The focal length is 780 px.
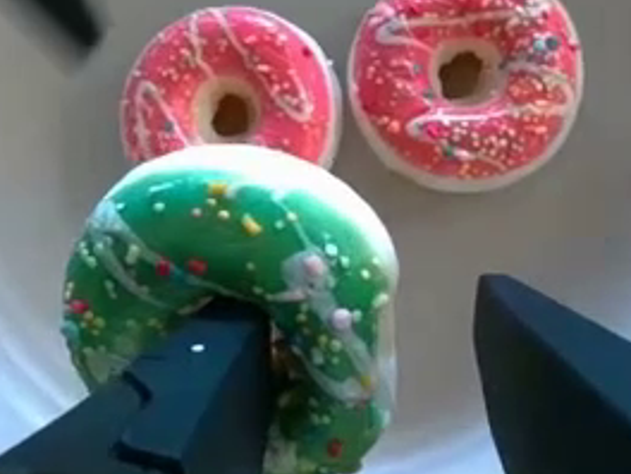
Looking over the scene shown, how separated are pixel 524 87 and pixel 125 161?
3.70 inches

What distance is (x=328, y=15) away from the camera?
0.181 metres

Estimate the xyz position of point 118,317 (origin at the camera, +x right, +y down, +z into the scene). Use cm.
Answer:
(-2.5, 1.0, 9.8)

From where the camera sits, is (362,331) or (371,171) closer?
(362,331)

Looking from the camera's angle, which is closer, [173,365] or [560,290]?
[173,365]

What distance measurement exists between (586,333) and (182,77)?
4.35 inches

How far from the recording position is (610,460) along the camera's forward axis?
0.231ft

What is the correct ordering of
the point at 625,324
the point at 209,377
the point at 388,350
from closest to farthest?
the point at 209,377, the point at 388,350, the point at 625,324

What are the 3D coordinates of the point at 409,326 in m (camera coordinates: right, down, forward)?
(0.021, 0.020, 0.174)

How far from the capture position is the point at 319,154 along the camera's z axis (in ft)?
0.540

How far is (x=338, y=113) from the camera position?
16.8cm

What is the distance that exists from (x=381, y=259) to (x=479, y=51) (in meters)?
0.085

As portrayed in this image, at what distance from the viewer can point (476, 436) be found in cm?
16.2

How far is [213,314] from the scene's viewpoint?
0.091 m

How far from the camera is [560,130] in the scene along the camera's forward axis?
0.158 m

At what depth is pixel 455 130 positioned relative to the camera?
15.6 centimetres

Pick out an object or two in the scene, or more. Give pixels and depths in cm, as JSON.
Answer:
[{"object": "green sprinkled donut", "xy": [225, 281], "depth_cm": 9.2}]
